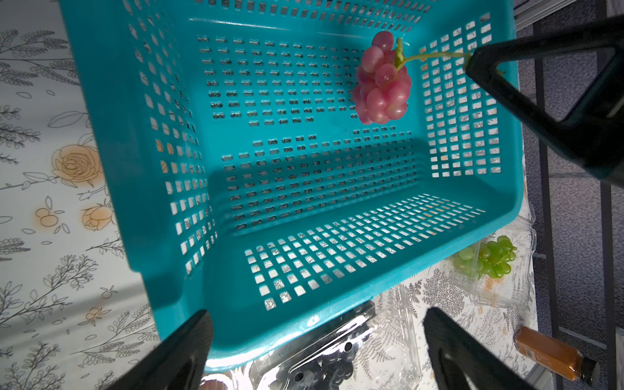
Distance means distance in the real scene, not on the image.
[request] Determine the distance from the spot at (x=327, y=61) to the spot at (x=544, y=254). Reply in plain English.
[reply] Between the spot at (x=327, y=61) and the spot at (x=544, y=254), the distance is 0.670 m.
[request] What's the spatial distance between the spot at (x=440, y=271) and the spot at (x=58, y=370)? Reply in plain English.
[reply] Measured point to point, the spot at (x=440, y=271) and the spot at (x=58, y=370) are 0.438 m apart.
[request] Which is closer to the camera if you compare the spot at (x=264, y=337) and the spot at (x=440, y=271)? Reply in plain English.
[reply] In the comparison between the spot at (x=264, y=337) and the spot at (x=440, y=271), the closer to the camera is the spot at (x=264, y=337).
